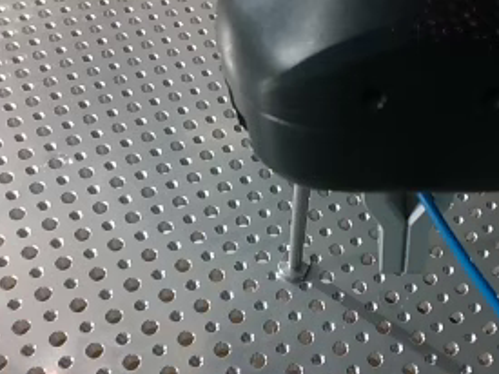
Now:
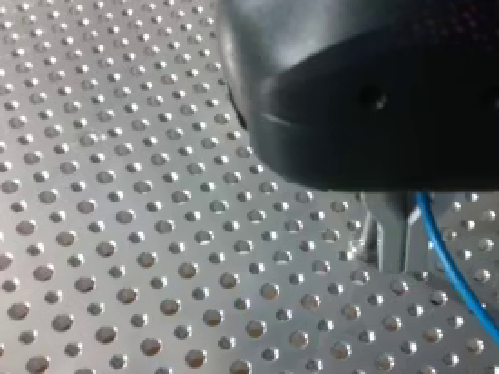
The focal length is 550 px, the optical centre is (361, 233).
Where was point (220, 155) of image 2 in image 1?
[185, 162]
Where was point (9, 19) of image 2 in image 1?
[13, 27]
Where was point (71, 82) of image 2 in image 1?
[62, 88]
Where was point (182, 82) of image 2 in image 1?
[159, 94]
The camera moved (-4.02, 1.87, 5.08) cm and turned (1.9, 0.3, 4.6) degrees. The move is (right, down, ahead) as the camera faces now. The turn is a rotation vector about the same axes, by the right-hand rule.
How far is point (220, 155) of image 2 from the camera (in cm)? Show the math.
In image 1: (185, 162)
Lens distortion: small
Without the rotation = (185, 162) rotated by (-1.9, -0.3, -4.6) degrees = (178, 195)
Disparity in x = 178 - 220 = -42 px
Pixels from centre = 178 - 361 = -183 px
Depth = (focal length · move right - pixels from centre · move ahead) / disparity = (550 · (-4.02) - (-183) · 5.08) / (-42) = (-2211 - (-929.64)) / (-42) = -1281.36 / (-42) = 30.5 cm
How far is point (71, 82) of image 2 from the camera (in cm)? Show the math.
In image 1: (62, 88)
Lens distortion: small
Without the rotation = (62, 88) rotated by (-1.9, -0.3, -4.6) degrees = (51, 131)
Disparity in y = 131 - 82 = 49 px
Pixels from centre = 131 - 233 = -102 px
Depth = (focal length · move down - pixels from centre · move ahead) / disparity = (550 · 1.87 - (-102) · 5.08) / 49 = (1028.5 - (-518.16)) / 49 = 1546.66 / 49 = 31.6 cm
